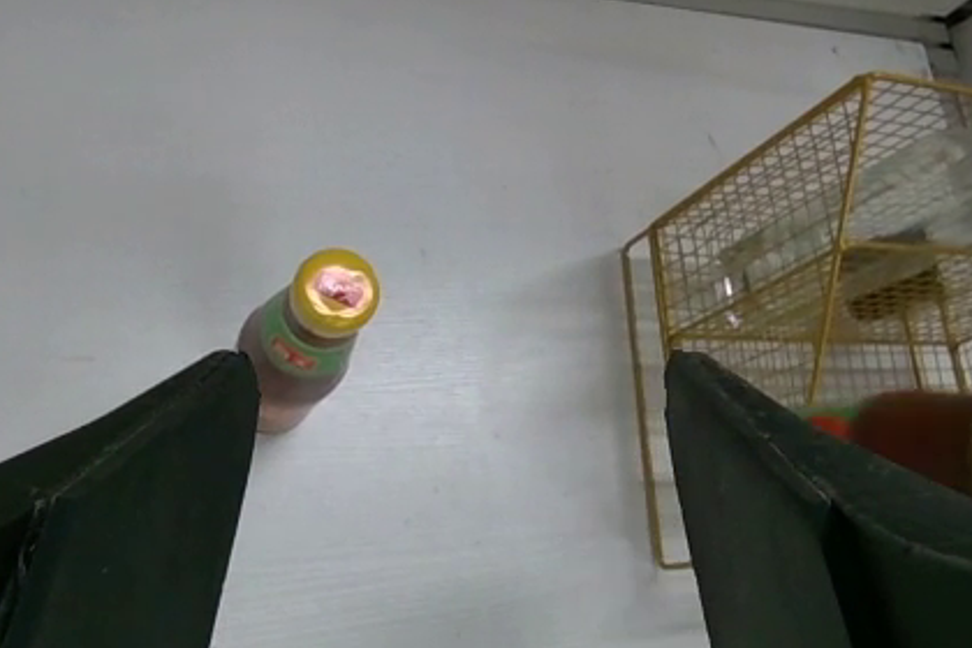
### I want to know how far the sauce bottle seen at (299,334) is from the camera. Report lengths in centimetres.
35.9 cm

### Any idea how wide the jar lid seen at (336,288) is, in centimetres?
3.3 cm

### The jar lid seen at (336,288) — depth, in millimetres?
341 mm

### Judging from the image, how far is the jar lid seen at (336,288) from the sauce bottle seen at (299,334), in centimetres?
3.2 cm

